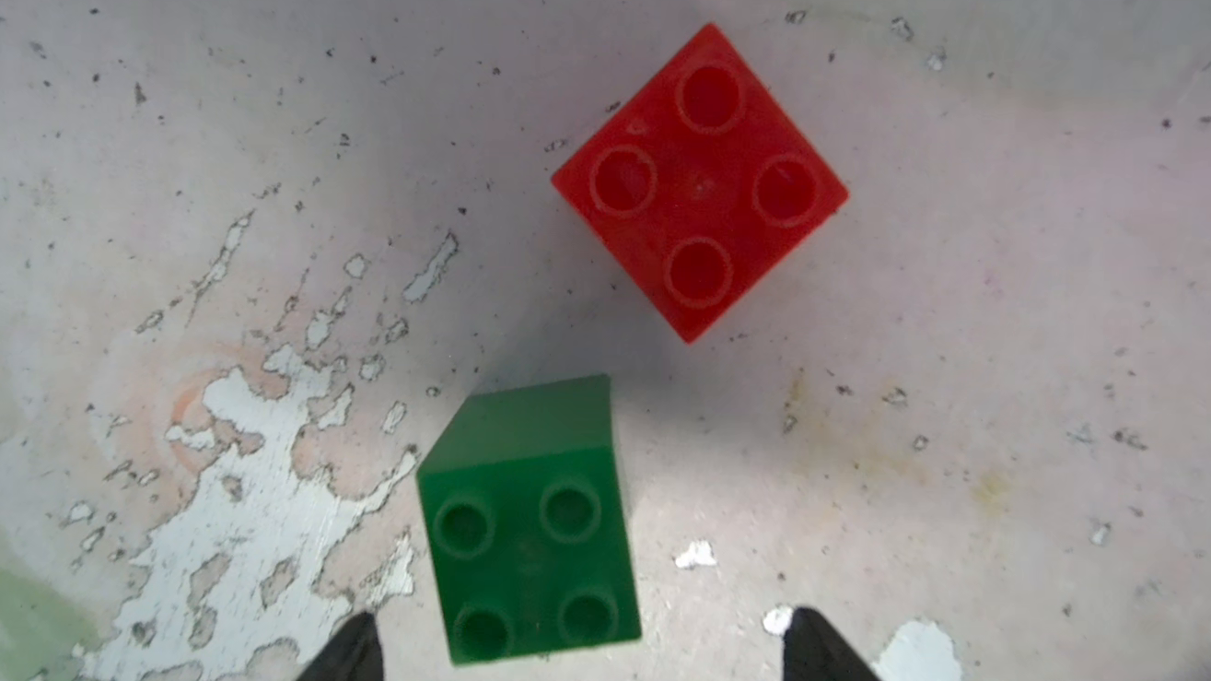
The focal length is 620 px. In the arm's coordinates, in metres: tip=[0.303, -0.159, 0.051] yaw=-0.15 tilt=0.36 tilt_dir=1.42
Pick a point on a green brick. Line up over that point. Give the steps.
Green brick: pixel (519, 485)
Going straight down, the gripper lands at: (583, 618)
Offset right in the picture ≈ -0.010 m
Offset up in the picture ≈ 0.019 m
Picture right, in the arm's axes = (cos(yaw), sin(yaw)) = (cos(-0.15), sin(-0.15)) = (0.989, -0.149)
Picture up, in the arm's axes = (-sin(yaw), cos(yaw)) = (0.149, 0.989)
Move = offset right × picture right + offset up × picture up = -0.010 × (0.989, -0.149) + 0.019 × (0.149, 0.989) = (-0.007, 0.020) m
Target = tip + move = (0.303, -0.159) + (-0.007, 0.020) = (0.296, -0.139) m
Length of the move = √((-0.007)² + 0.020²) = 0.021 m
Lined up before the move (within 0.02 m)? 0.021 ≥ 0.02, so no
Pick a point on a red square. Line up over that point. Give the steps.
Red square: pixel (697, 185)
Going straight down, the gripper lands at: (583, 618)
Offset right in the picture ≈ 0.017 m
Offset up in the picture ≈ 0.062 m
Picture right, in the arm's axes = (cos(yaw), sin(yaw)) = (cos(-0.15), sin(-0.15)) = (0.989, -0.149)
Picture up, in the arm's axes = (-sin(yaw), cos(yaw)) = (0.149, 0.989)
Move = offset right × picture right + offset up × picture up = 0.017 × (0.989, -0.149) + 0.062 × (0.149, 0.989) = (0.026, 0.059) m
Target = tip + move = (0.303, -0.159) + (0.026, 0.059) = (0.329, -0.100) m
Length of the move = √(0.026² + 0.059²) = 0.064 m
Lined up before the move (within 0.02 m)? 0.064 ≥ 0.02, so no
